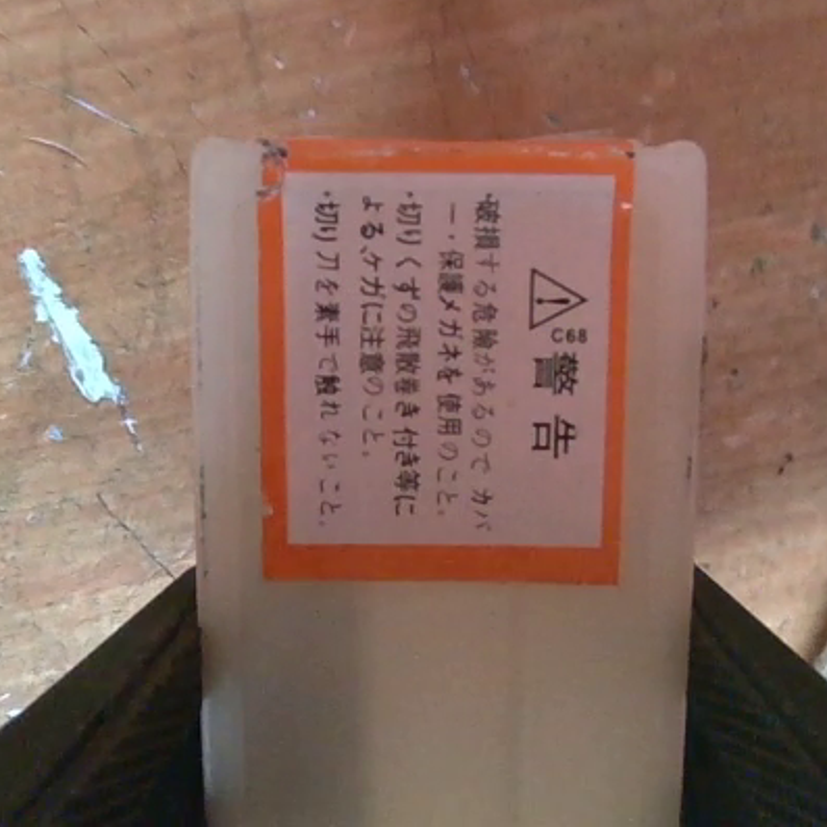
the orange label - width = 0.03 m.
